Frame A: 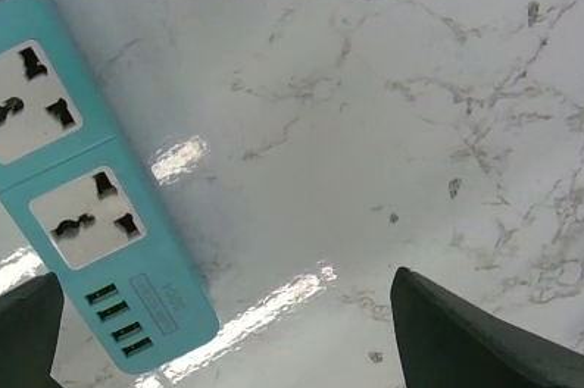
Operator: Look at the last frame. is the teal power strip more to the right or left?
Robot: left
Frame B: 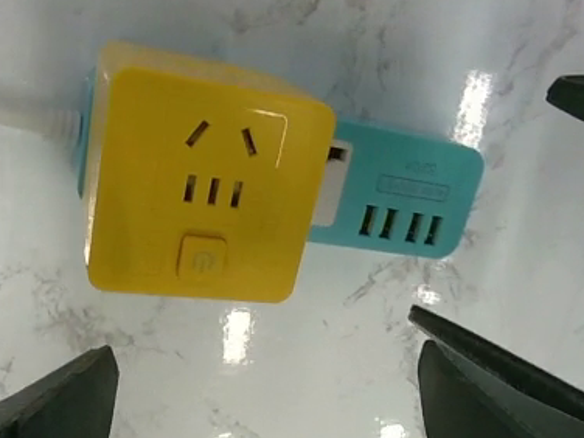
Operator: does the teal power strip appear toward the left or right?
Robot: right
